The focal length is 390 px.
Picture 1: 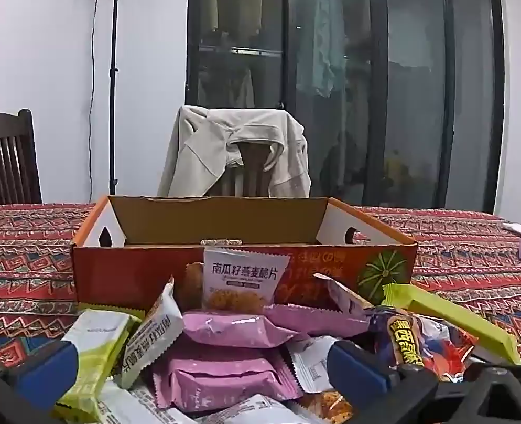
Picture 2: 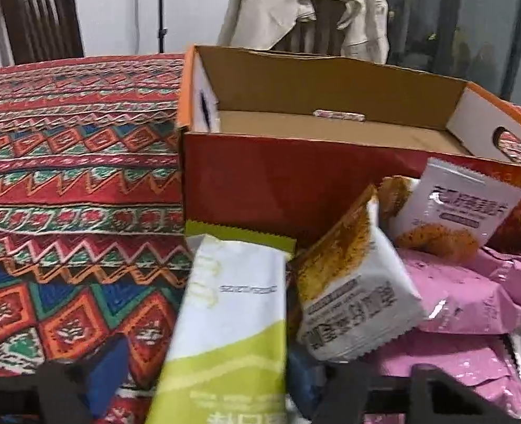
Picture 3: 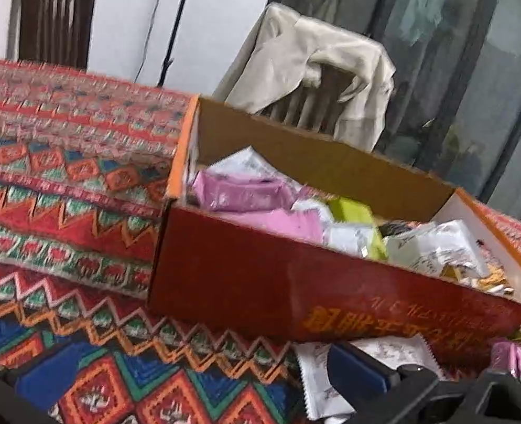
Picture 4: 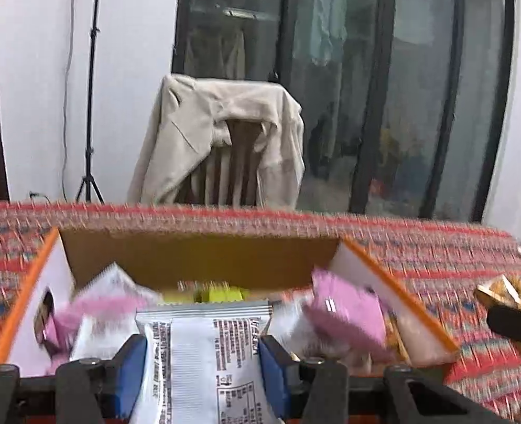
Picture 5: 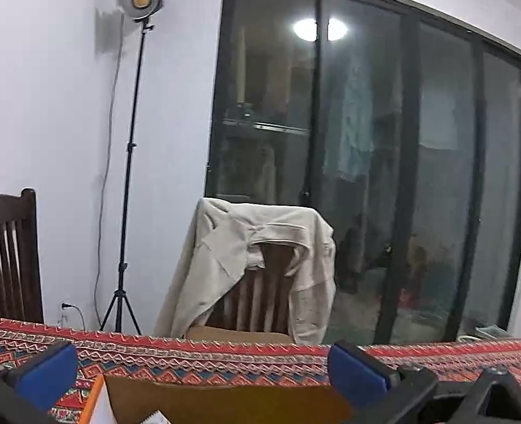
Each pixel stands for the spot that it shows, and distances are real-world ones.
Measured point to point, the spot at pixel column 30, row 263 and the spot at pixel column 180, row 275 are 0.5 metres apart.
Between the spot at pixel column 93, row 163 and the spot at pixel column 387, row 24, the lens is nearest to the spot at pixel column 93, row 163.
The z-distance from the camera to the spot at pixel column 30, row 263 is 1.0 metres.
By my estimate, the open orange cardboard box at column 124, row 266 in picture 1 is 0.3 metres from the camera.
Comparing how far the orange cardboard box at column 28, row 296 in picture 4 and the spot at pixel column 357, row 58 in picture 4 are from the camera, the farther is the spot at pixel column 357, row 58 in picture 4.
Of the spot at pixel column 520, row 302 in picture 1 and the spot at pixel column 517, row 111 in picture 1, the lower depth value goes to the spot at pixel column 520, row 302 in picture 1.
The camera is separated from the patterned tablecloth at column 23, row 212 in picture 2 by 0.2 metres.
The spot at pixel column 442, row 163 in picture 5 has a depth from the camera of 2.3 metres.
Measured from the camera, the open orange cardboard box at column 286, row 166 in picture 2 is 0.2 metres away.
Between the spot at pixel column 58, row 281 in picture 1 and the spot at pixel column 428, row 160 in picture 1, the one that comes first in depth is the spot at pixel column 58, row 281 in picture 1.
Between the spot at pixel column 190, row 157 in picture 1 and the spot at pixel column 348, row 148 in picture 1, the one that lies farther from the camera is the spot at pixel column 348, row 148 in picture 1.
